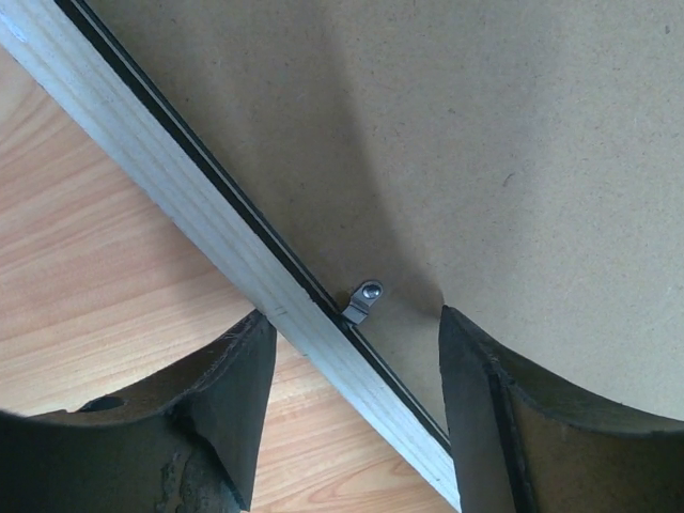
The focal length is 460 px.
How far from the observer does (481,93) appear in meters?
0.118

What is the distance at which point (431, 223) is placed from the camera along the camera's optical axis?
5.38 inches

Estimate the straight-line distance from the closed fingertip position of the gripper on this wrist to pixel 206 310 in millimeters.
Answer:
51

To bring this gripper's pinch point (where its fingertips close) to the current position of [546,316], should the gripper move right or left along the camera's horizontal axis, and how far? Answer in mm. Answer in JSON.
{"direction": "right", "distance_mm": 66}

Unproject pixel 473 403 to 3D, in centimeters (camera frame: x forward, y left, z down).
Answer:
(10.2, -3.0, 3.3)

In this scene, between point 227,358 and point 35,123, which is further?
point 35,123

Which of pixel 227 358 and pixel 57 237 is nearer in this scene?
pixel 227 358

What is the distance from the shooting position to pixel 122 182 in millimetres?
131

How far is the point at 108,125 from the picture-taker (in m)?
0.104

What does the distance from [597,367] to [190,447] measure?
15.7 centimetres

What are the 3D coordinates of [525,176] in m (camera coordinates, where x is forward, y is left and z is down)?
(0.130, -0.053, -0.023)

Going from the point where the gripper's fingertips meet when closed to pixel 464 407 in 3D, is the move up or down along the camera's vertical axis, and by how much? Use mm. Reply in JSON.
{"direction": "down", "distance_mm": 18}

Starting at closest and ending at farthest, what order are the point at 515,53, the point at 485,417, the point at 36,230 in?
the point at 485,417
the point at 515,53
the point at 36,230

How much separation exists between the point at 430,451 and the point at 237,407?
3.89 inches

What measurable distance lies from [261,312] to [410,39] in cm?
8.2

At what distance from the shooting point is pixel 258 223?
0.130m

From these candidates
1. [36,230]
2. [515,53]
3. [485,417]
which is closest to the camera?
[485,417]

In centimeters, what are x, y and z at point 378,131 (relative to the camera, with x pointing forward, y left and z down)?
(12.2, -1.0, -3.3)

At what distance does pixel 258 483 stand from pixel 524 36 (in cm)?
20.3

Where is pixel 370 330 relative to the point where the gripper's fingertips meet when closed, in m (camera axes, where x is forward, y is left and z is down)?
(0.006, -0.004, 0.006)

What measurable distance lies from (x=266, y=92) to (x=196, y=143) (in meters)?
0.022

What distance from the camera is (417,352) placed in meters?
0.161

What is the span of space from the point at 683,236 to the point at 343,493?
0.179 m

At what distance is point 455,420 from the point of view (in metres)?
0.120

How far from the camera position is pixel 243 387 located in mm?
103

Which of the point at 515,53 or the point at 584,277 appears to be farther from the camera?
the point at 584,277

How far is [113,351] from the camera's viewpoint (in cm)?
16.2
